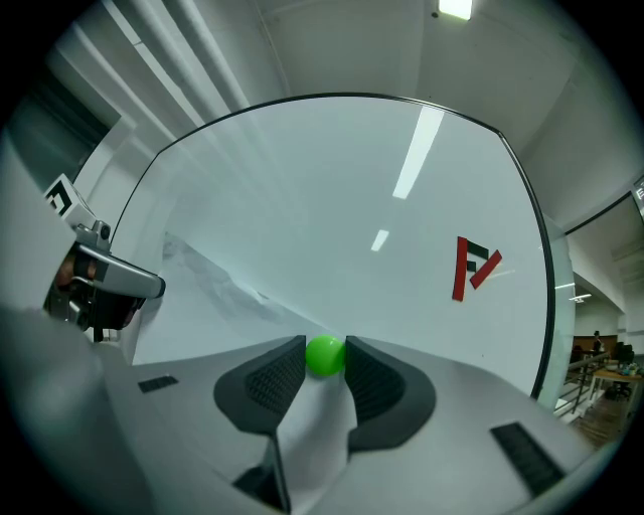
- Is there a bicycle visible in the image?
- No, there is no bicycle visible in the image.
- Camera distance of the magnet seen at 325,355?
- 10.1cm from the camera.
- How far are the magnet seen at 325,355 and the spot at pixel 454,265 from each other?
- Roughly 12.7cm.
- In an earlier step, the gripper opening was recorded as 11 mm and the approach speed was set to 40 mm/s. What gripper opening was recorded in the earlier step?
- The recorded gripper opening was 11 mm.
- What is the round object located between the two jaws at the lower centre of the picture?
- A bright green ball-like object.
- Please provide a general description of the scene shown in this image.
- A wide-angle view shows a gripper with two dark jaws facing a large, glossy whiteboard with a dark frame. Red and black strips are attached to the right part of the board, and a round, bright green item is visible between the jaws. Another mechanical device appears on the left, while an indoor area with furniture is visible at the far right.
